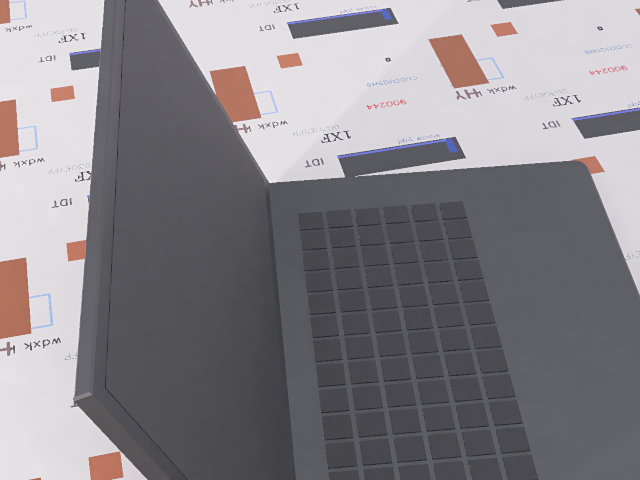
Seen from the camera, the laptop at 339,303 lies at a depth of 72.5 centimeters.
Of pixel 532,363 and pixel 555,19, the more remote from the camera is pixel 555,19.
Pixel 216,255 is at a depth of 63.5 centimeters.
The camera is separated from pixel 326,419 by 65.9 centimeters.
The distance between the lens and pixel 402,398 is 66.9 centimeters.
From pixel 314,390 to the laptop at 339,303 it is 7.0 centimeters.
